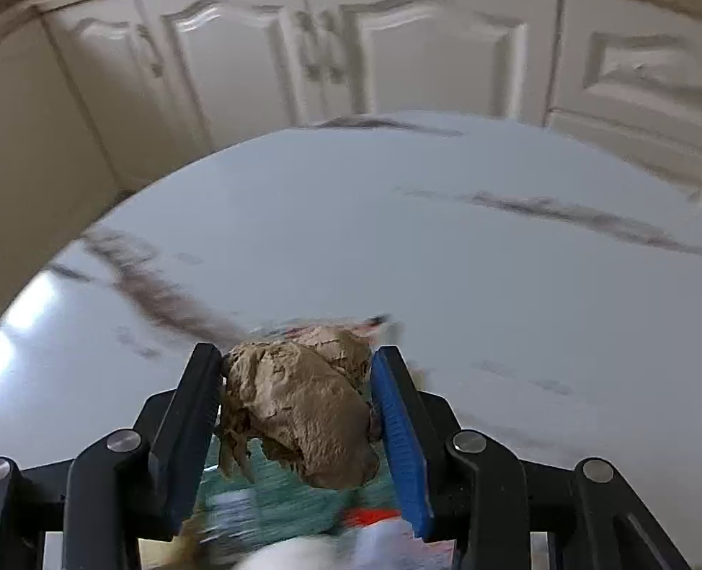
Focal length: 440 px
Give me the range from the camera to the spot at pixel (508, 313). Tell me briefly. It's 221 millimeters away.
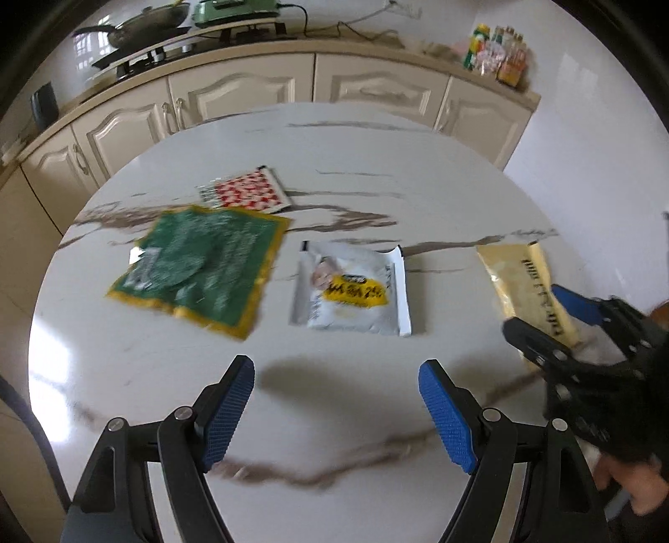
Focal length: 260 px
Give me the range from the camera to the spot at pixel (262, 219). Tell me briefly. It's 195 millimeters away.
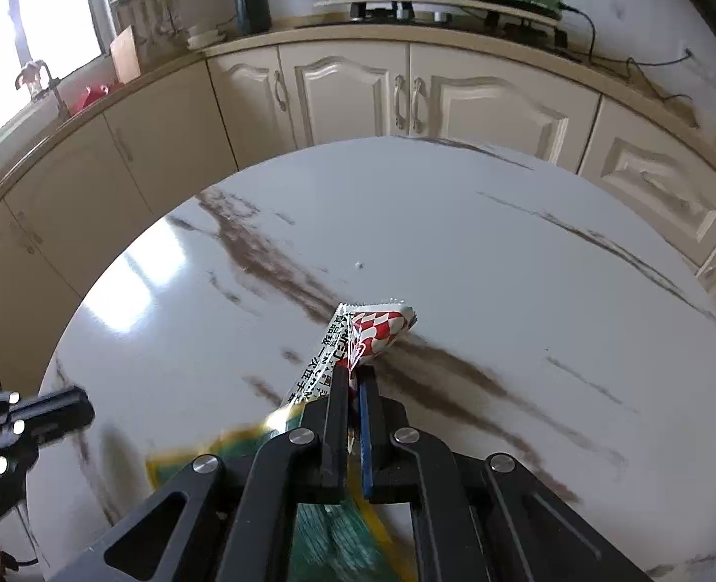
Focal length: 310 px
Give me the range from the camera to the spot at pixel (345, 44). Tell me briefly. It's 550 millimeters away.
